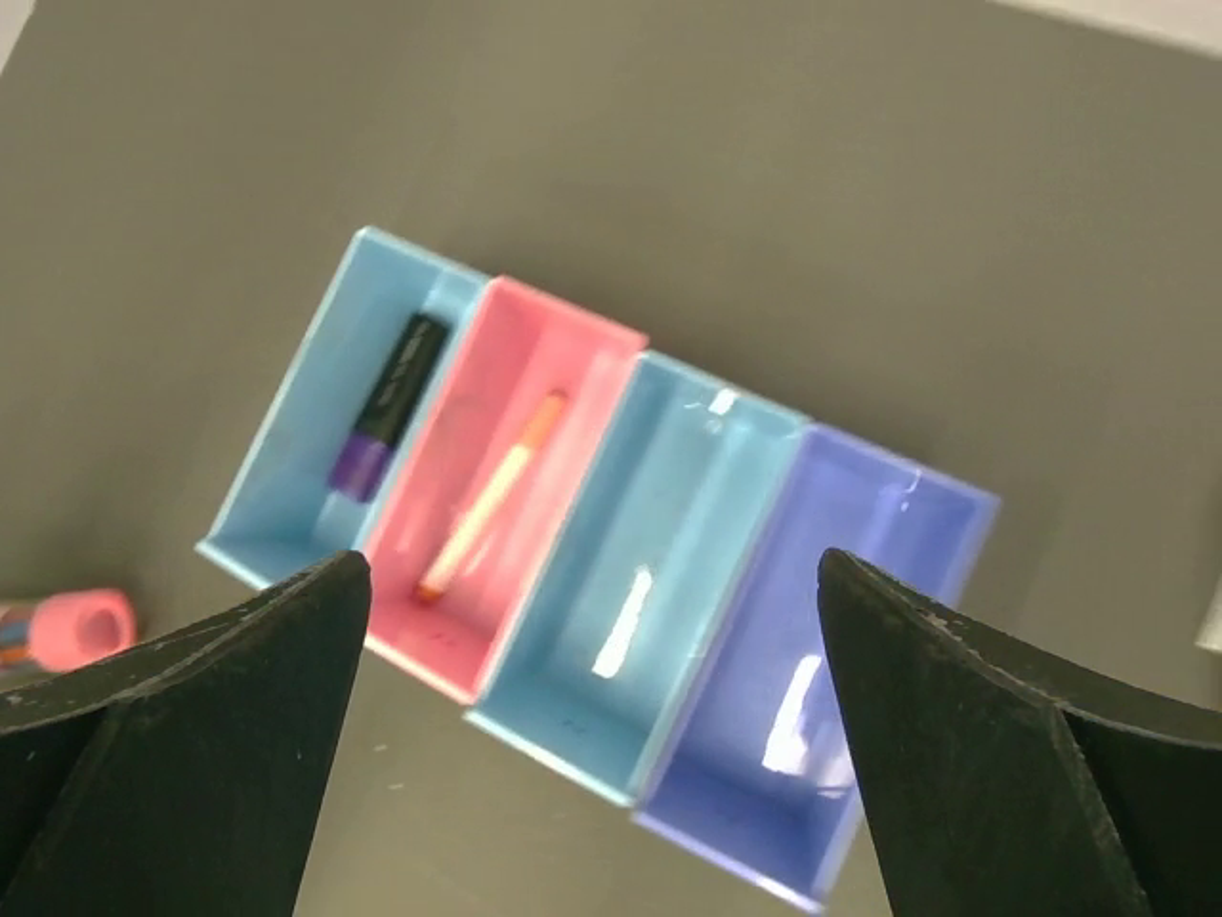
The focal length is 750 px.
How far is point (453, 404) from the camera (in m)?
0.34
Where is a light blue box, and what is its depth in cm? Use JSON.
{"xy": [281, 520], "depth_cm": 38.1}
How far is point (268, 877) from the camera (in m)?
0.10
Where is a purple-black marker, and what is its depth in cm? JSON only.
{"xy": [396, 392], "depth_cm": 39.2}
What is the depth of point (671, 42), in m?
0.40
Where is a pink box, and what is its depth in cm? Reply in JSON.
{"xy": [531, 344], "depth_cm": 38.4}
